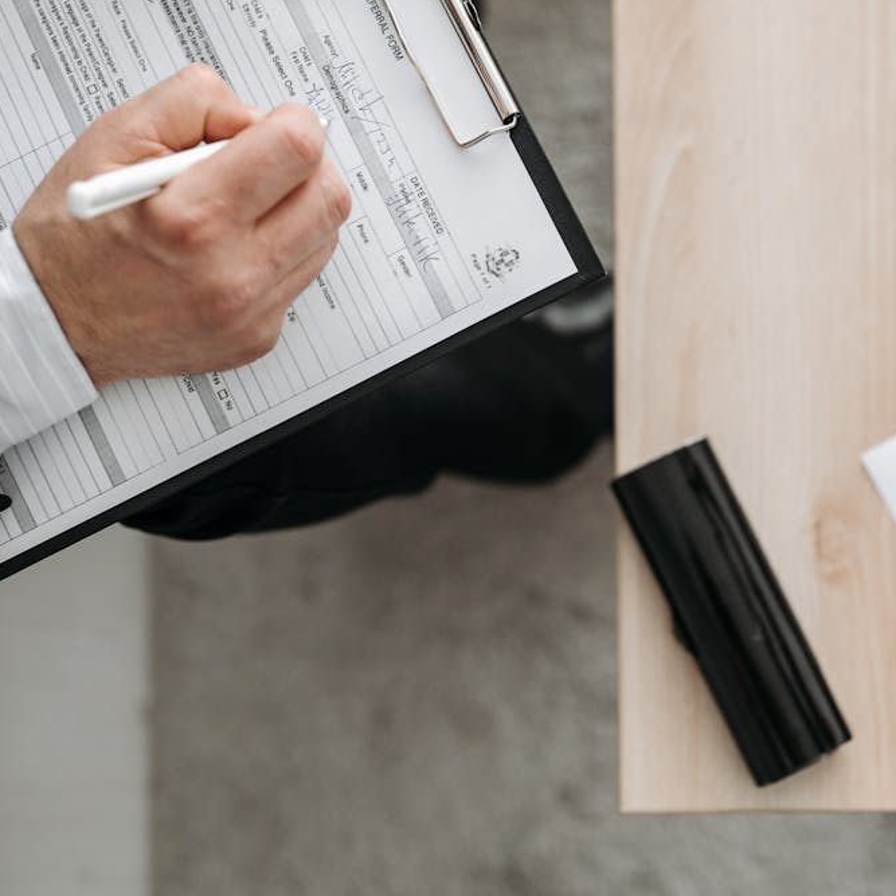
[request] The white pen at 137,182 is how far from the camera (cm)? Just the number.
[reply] 61
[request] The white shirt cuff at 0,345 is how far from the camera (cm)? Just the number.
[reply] 65
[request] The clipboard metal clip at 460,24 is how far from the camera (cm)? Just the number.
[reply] 66
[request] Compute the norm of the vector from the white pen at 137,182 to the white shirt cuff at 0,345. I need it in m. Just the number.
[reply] 0.11
